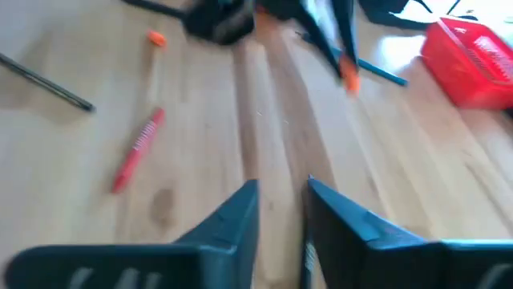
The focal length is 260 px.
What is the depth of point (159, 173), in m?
0.21
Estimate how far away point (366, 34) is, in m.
0.42
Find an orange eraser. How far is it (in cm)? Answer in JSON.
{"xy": [157, 38], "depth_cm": 29.0}
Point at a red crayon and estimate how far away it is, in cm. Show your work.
Position in the image: (147, 136)
Opposite edges: (114, 192), (162, 109)
Size in pixels = sqrt((162 - 114)**2 + (192 - 109)**2) = 96 px
Real size ~ 8.3 cm
Depth = focal length * real size / size in pixels = 260 * 8.3 / 96 = 22.5 cm
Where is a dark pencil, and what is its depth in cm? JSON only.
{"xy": [10, 63], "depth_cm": 23.1}
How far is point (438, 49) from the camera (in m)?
0.38
